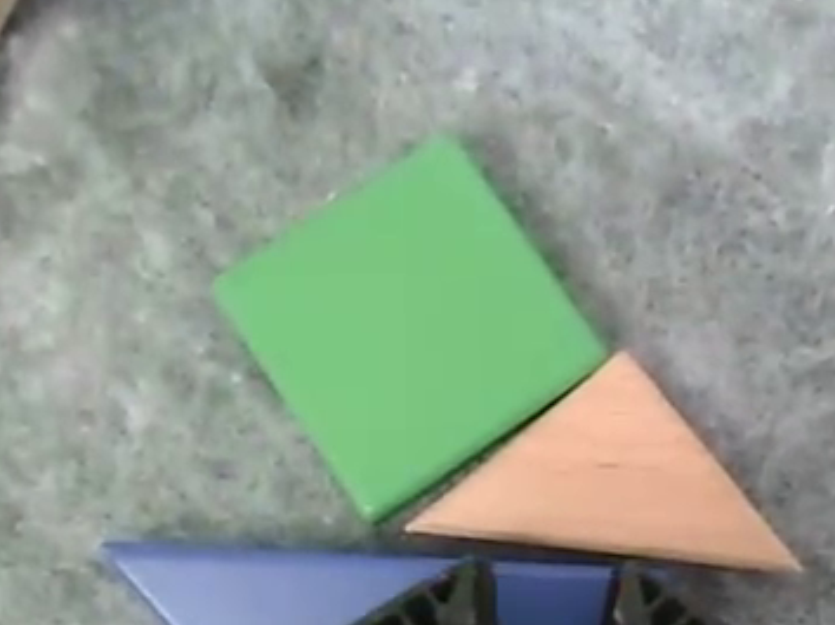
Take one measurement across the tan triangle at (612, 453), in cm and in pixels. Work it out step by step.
Physical size ≈ 2.5 cm
Edge pixels: (601, 552), (624, 352)
Size in the image = sqrt((624 - 601)^2 + (552 - 352)^2) = 201 px
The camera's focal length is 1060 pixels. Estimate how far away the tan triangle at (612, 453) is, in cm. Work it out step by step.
Depth = focal length * physical size / size in the image = 1060 * 2.5 / 201 = 13.2 cm
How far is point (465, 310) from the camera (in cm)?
13.1
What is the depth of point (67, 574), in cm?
13.5
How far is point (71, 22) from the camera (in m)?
0.141
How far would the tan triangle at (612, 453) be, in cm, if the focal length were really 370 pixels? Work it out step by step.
Depth = focal length * physical size / size in the image = 370 * 2.5 / 201 = 4.6 cm
